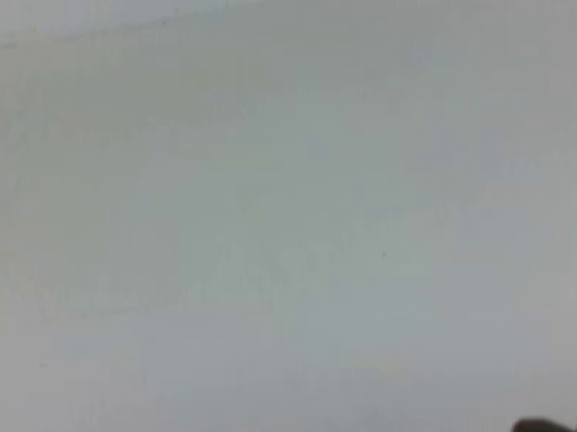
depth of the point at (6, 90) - 21.4 in
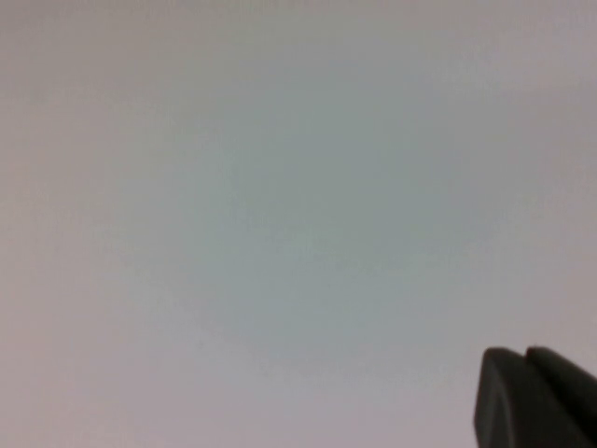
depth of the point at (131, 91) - 18.8 in
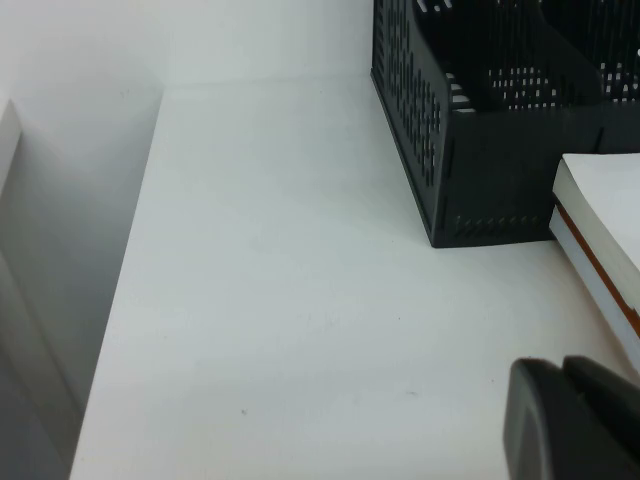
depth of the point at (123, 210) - 25.9 in
